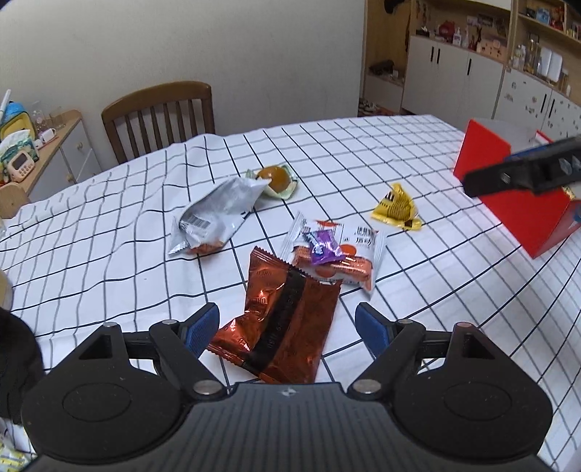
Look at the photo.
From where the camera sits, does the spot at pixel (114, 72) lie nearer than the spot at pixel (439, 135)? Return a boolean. False
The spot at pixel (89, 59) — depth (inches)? 24.2
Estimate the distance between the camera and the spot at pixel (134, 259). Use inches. 10.6
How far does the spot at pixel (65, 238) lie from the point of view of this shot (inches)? 11.7
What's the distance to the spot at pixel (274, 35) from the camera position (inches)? 34.3
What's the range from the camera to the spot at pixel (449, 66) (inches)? 62.4
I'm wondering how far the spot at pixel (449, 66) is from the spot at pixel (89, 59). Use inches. 94.3
